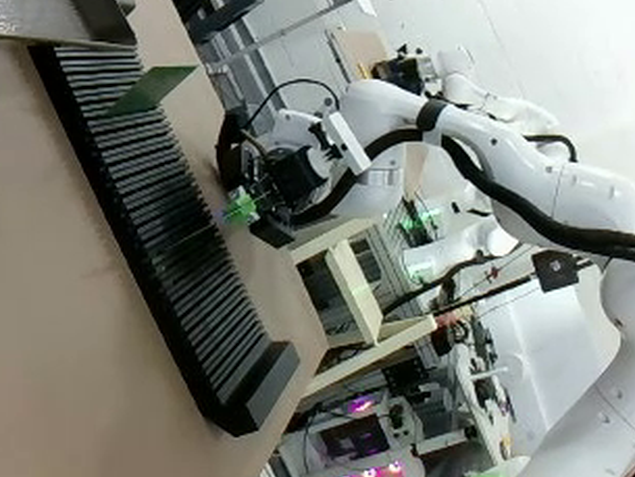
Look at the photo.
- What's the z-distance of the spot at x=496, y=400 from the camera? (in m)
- Approx. 3.068m
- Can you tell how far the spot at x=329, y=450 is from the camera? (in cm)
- Approx. 290.3cm
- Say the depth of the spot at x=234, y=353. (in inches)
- Approx. 30.3in
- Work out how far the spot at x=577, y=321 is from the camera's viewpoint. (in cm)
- Approx. 296.0cm
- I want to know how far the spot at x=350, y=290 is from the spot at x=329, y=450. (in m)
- Approx. 1.003m
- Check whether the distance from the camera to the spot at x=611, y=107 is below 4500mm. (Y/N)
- Y
